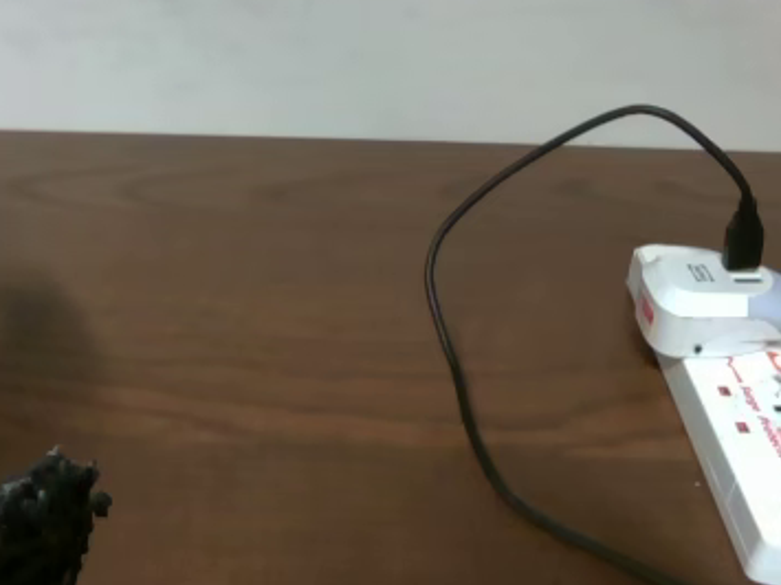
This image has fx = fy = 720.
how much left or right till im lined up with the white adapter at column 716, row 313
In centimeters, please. Right: 13.4 cm
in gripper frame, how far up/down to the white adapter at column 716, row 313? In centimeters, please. Down: 9.1 cm
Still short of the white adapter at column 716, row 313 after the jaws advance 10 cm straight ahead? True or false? True
